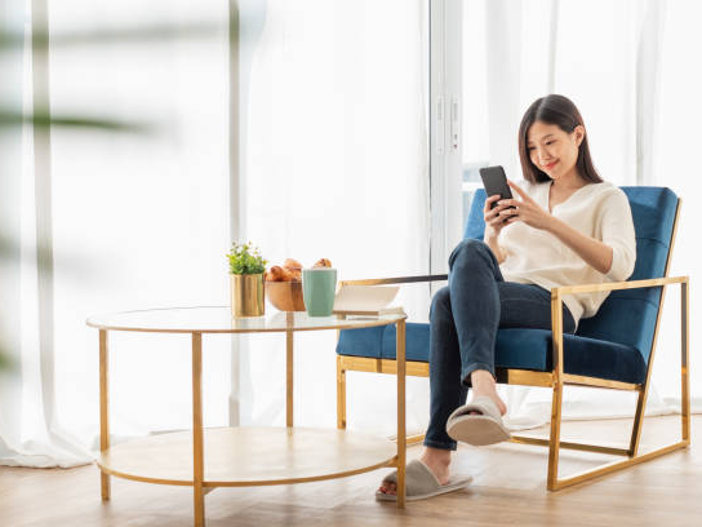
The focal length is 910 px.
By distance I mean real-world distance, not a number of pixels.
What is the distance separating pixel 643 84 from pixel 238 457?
88.6 inches

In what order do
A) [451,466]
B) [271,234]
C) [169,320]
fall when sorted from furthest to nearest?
[271,234]
[451,466]
[169,320]

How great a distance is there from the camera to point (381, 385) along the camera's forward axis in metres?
3.27

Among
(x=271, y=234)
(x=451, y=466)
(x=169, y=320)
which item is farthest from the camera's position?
(x=271, y=234)

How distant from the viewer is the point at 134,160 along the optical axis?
9.13 feet

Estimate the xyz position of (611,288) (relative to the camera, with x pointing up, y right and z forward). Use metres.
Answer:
(-0.06, 0.66, 2.28)

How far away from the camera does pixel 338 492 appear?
222 centimetres

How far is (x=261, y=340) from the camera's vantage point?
3.01 metres

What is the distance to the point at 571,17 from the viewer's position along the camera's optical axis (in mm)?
3415

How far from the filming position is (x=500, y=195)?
245cm

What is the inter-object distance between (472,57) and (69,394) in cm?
196

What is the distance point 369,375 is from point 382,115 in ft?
3.07

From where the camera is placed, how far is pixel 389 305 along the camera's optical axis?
2.11m

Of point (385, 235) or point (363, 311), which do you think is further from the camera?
point (385, 235)

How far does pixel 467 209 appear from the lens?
11.8 ft

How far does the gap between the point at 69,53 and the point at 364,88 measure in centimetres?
104

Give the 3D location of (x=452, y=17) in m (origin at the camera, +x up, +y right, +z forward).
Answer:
(0.96, 0.39, 3.52)

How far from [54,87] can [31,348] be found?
765mm

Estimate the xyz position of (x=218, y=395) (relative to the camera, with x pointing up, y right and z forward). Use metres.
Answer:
(-0.43, -0.43, 2.94)

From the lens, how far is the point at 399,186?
3.33 m

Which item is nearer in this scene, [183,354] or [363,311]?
[363,311]

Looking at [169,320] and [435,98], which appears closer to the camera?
[169,320]

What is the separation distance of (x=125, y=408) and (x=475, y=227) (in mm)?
1220
